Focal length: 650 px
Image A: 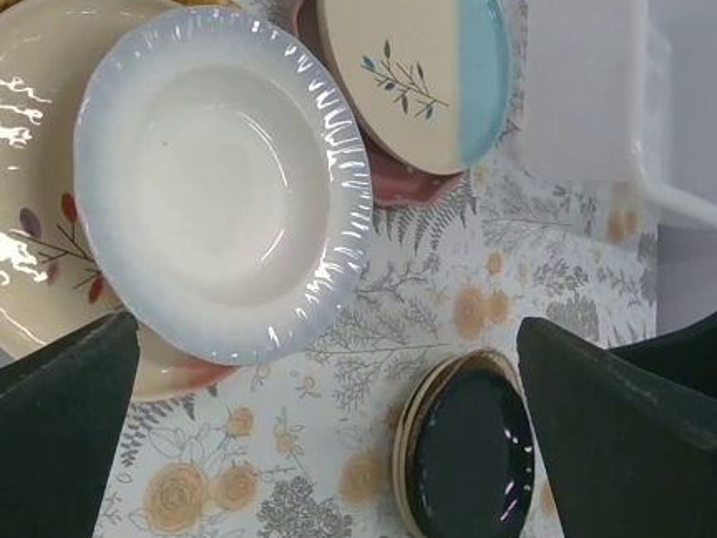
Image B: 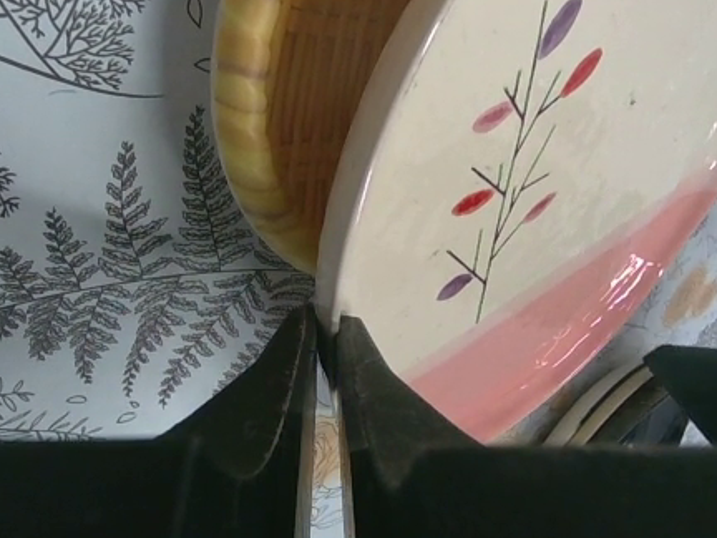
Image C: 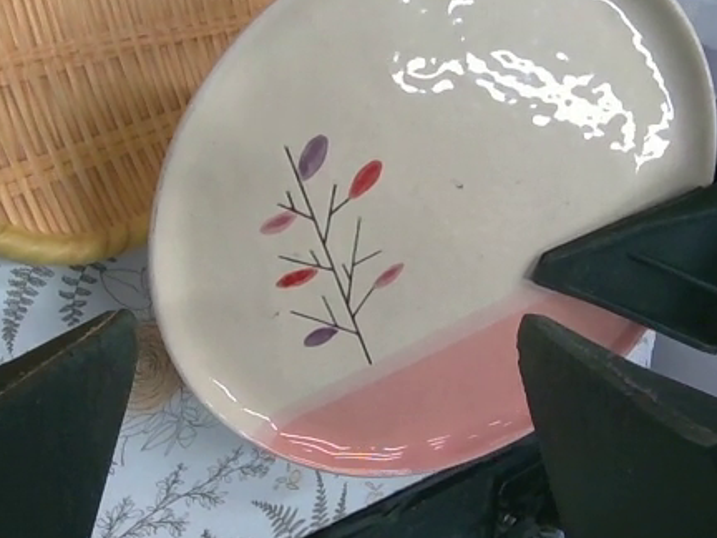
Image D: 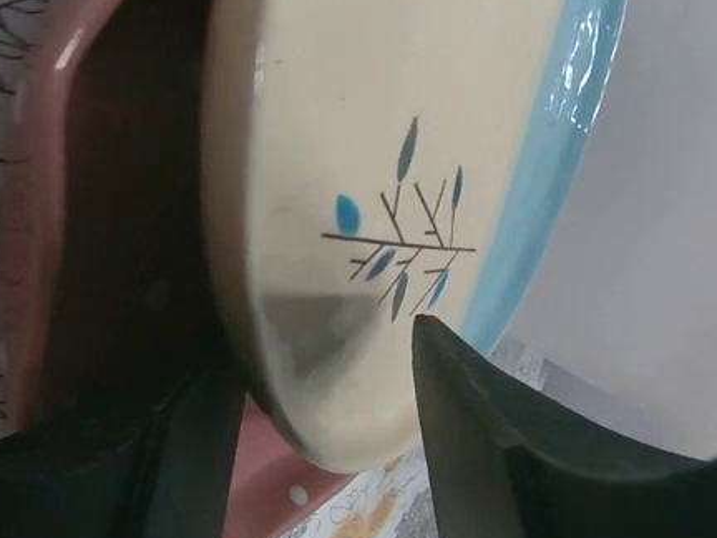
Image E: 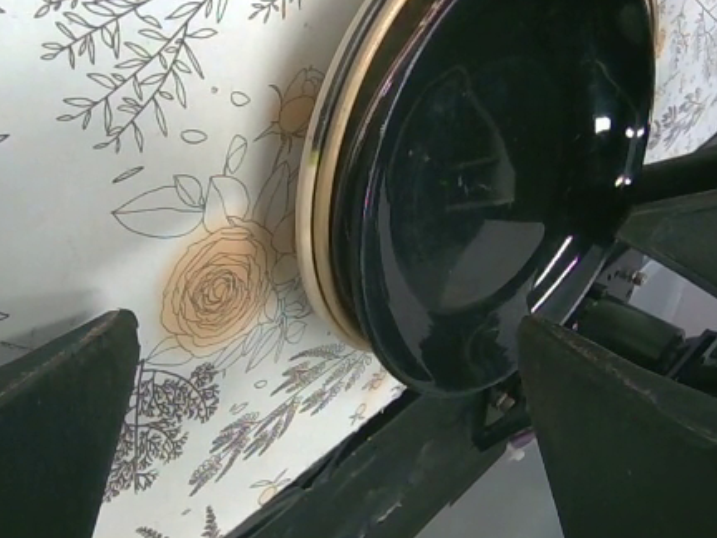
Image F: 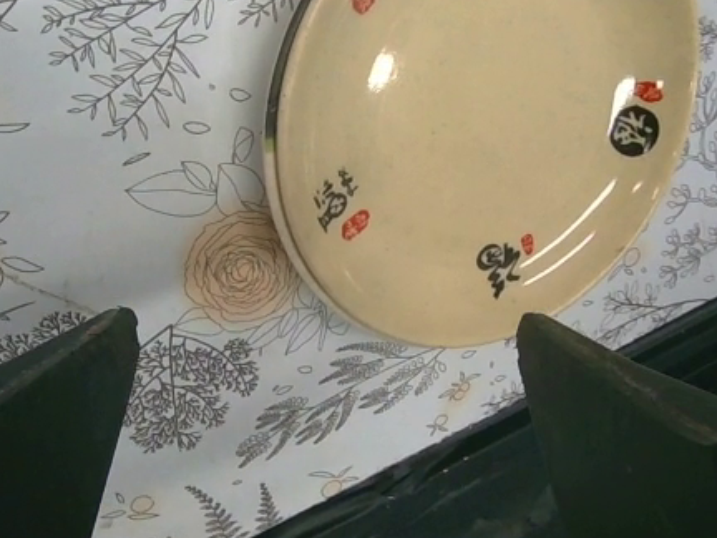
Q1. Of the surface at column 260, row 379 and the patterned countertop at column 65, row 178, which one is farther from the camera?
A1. The surface at column 260, row 379.

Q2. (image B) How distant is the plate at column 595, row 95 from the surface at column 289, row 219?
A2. Roughly 9.0 cm.

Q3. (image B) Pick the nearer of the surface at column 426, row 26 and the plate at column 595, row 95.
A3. The surface at column 426, row 26.

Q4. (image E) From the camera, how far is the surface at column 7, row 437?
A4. Roughly 9.0 cm.

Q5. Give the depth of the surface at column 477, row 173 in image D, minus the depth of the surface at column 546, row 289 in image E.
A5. -8.7 cm.

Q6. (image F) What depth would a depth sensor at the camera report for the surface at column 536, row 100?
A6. Roughly 21.6 cm.

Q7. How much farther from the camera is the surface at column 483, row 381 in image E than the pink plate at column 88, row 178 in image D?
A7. 13.2 cm.

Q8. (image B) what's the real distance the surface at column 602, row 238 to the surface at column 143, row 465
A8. Roughly 21.1 cm.

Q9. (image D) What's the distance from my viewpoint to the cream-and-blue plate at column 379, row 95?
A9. Roughly 11.7 cm.

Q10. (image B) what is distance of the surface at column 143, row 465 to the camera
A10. Roughly 3.6 cm.

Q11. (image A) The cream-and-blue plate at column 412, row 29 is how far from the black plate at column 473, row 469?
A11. Roughly 33.6 cm.

